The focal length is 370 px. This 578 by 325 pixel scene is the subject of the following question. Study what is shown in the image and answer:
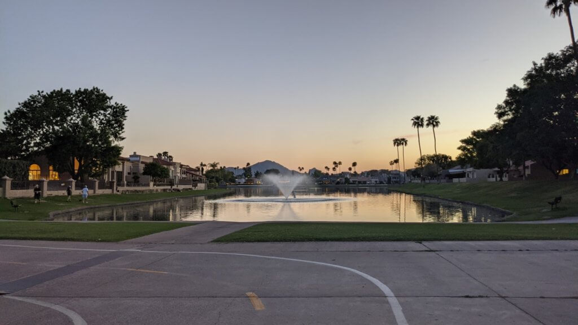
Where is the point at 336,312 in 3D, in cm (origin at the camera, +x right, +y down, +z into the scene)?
(73, 229, 558)

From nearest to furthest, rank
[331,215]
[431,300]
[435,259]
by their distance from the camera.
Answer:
[431,300]
[435,259]
[331,215]

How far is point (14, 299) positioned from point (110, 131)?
54820mm

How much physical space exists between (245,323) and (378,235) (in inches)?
355

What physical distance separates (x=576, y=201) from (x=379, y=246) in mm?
30357

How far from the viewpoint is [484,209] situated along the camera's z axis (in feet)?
135

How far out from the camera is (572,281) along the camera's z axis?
23.4ft

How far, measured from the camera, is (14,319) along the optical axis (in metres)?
5.49

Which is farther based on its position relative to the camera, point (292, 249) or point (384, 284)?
point (292, 249)

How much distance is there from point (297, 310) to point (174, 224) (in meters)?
14.8

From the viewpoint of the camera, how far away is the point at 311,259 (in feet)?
31.8

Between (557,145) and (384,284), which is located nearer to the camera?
(384,284)

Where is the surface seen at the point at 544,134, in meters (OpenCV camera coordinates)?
(27.95, -3.05, 39.94)

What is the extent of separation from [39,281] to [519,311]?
9058 mm

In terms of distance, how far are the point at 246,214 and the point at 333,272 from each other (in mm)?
27128

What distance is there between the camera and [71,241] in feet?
44.2

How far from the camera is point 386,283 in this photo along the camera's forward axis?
715 cm

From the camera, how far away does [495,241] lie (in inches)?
474

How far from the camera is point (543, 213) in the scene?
28984mm

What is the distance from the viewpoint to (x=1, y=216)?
27.8 metres

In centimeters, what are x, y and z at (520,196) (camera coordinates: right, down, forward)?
(2810, 408, 4447)

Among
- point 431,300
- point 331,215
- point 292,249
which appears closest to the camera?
point 431,300

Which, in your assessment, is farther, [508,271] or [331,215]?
[331,215]
